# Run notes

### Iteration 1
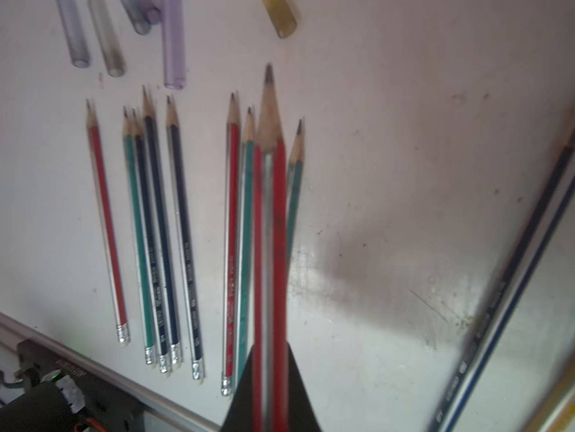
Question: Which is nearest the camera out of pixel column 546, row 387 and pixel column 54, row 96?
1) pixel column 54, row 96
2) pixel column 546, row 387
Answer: 2)

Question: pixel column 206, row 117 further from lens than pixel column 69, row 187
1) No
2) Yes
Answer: 1)

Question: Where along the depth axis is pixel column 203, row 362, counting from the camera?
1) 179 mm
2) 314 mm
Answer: 1)


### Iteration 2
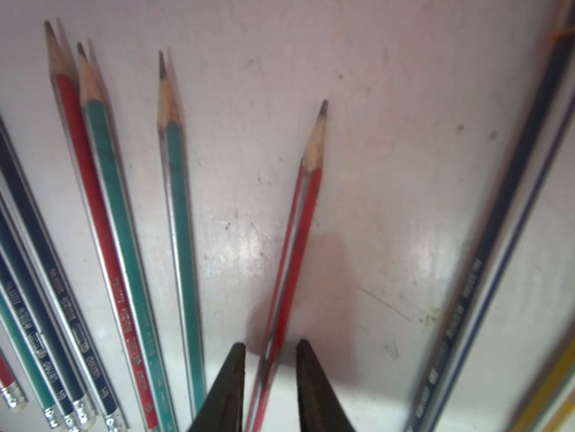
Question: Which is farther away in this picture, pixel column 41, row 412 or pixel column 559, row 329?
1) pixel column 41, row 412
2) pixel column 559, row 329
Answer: 1)

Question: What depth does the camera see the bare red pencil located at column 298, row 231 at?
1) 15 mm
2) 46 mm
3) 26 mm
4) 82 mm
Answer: 4)

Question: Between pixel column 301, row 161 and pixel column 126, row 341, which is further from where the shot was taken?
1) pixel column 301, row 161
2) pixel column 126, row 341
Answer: 2)

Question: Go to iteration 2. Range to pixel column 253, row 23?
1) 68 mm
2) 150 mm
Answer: 1)

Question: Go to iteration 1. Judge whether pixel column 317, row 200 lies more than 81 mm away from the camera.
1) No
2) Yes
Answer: 2)

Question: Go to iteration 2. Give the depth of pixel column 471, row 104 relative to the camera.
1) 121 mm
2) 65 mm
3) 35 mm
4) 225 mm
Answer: 2)

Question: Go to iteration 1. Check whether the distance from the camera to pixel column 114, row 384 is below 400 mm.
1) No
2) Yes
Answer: 2)

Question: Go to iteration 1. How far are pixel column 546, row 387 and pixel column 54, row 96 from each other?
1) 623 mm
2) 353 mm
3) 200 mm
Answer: 2)

